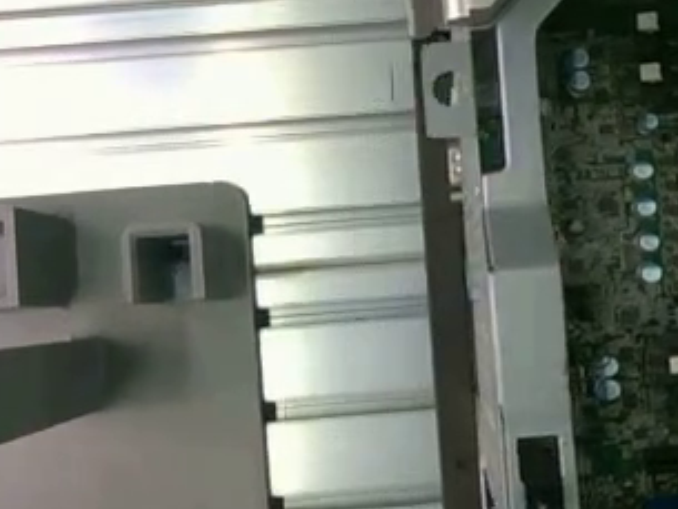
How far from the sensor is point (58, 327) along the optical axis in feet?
1.252

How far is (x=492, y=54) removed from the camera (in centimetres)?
22.1

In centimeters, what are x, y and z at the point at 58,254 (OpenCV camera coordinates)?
(-11.2, 0.0, 37.4)

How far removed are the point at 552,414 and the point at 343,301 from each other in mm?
183

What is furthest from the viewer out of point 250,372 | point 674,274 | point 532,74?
point 250,372

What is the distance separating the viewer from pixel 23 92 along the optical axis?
1.297ft

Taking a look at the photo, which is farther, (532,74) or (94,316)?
(94,316)

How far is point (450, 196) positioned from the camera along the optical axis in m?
0.352

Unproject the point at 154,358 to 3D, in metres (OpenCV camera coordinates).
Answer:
(-0.075, 0.043, 0.378)

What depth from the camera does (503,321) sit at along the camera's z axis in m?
0.202

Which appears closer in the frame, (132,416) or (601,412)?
(601,412)

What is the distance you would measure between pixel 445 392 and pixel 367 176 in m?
0.097

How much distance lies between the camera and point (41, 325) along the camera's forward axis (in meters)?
0.382

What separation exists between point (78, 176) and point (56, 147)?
0.052 ft

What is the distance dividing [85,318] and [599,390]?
0.212 meters

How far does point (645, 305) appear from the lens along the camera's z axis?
13.58 inches

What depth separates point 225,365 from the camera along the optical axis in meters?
0.376

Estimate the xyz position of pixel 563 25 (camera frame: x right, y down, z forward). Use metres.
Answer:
(0.092, -0.094, 0.354)

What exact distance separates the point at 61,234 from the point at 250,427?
0.362 feet

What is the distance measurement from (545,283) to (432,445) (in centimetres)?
18.5

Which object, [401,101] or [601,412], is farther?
[401,101]

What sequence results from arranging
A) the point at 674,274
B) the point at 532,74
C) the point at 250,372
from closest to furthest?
the point at 532,74, the point at 674,274, the point at 250,372

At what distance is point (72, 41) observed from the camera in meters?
0.394
